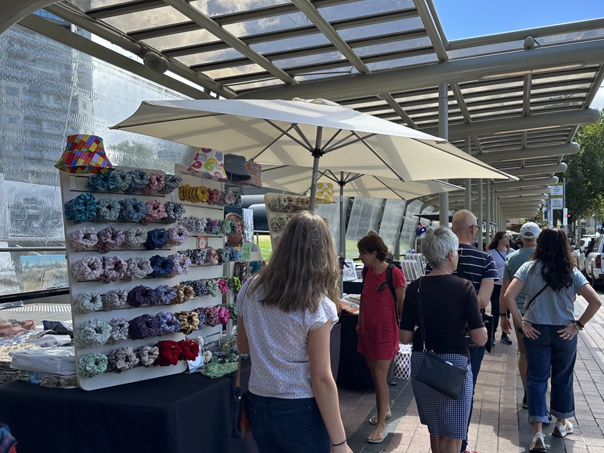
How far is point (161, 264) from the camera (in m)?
3.54
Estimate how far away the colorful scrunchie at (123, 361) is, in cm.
329.9
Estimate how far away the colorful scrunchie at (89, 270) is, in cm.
318.8
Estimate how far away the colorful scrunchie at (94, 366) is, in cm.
315.2
